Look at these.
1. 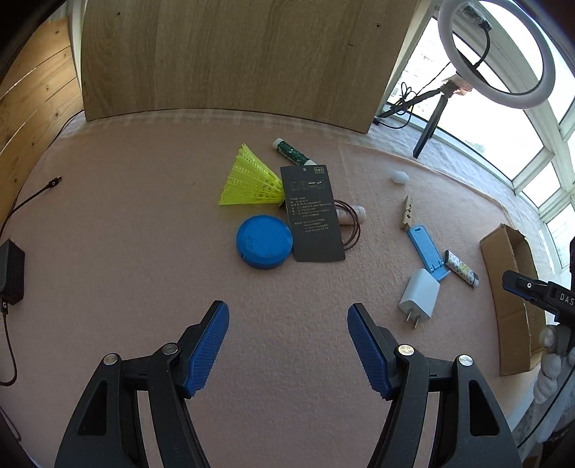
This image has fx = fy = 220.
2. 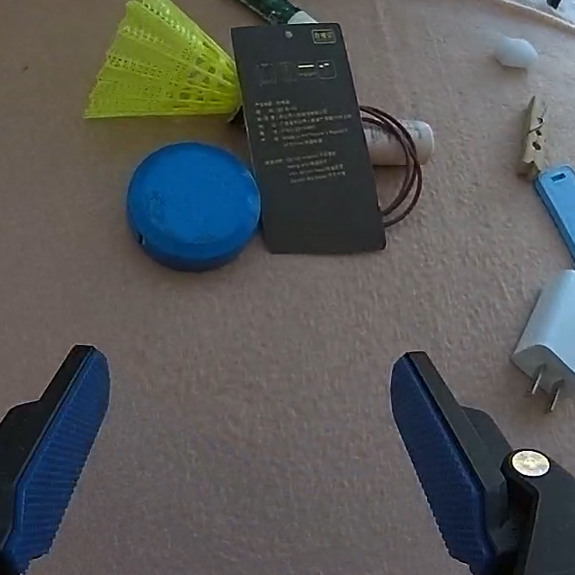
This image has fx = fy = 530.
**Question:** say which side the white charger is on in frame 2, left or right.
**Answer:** right

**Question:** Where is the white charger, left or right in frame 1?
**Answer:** right

